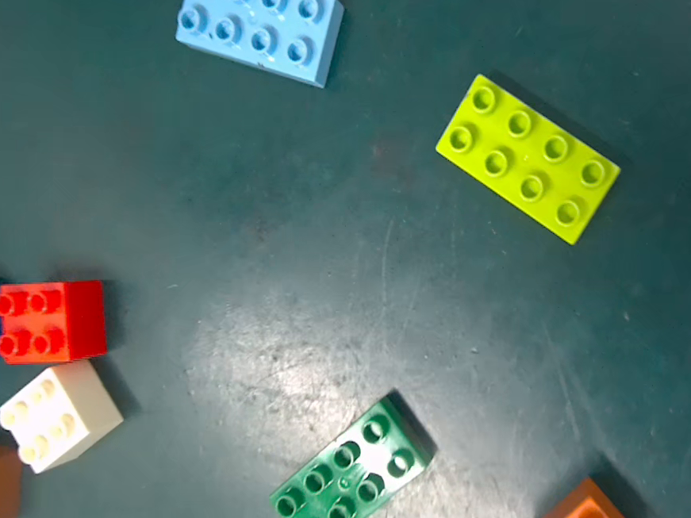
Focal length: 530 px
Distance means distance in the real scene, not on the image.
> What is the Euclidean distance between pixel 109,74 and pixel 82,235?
0.070 metres
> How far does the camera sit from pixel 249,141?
0.253 metres
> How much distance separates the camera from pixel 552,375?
0.199 metres
